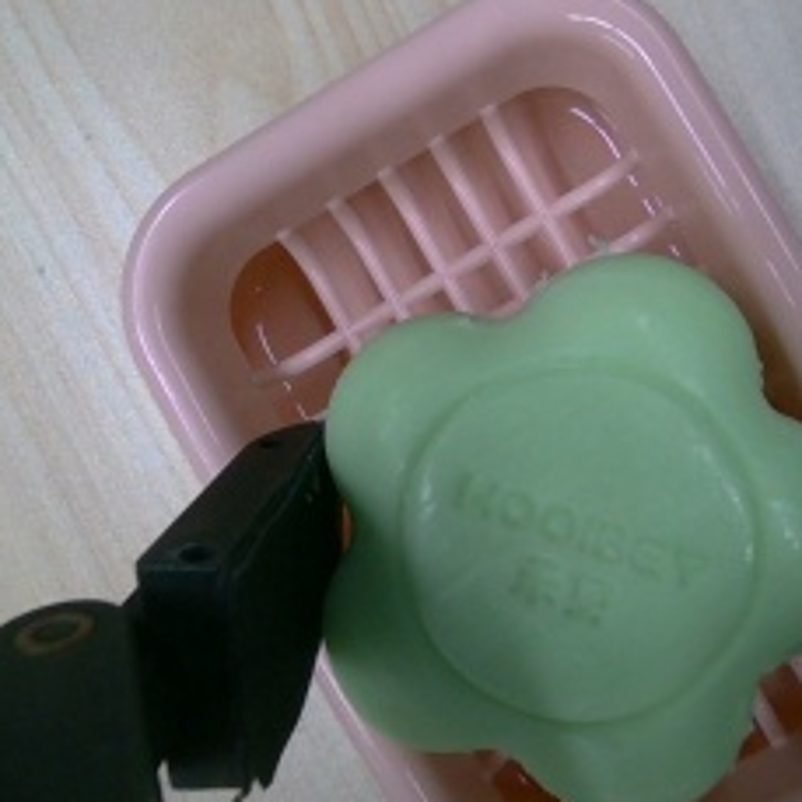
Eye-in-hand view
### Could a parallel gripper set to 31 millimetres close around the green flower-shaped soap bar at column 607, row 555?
no

